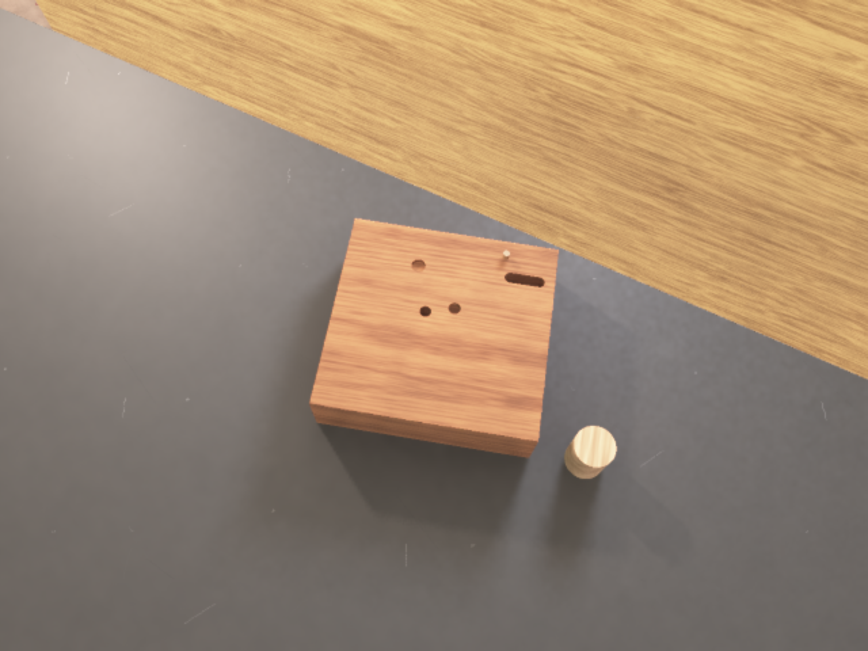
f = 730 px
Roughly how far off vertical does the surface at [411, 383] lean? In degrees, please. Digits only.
90
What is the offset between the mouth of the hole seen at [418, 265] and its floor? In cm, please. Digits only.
0.4
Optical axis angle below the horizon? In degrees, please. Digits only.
65
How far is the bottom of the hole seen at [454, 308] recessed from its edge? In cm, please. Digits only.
0.5
